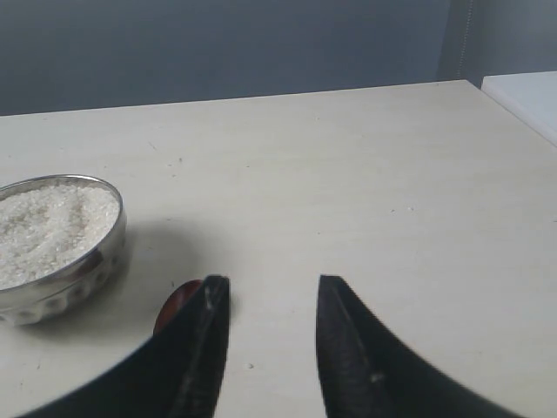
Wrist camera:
Query: Can you tell if point x=303, y=146 is closer to the camera than point x=427, y=66?
Result: Yes
Query: How far does the camera sit from point x=222, y=73?
Result: 88.8 centimeters
Query: camera to point x=357, y=302 distance pls
Result: 10.1 centimeters
Query: Tell me how far into the scene point x=301, y=39 sits, measured from the camera.
Result: 88.2 centimeters
Query: How far is it from point x=301, y=39 over to point x=303, y=146?
Result: 43.0 centimeters
Query: Report the point-to-point distance between point x=357, y=302 and point x=222, y=73.
Result: 84.2 centimeters
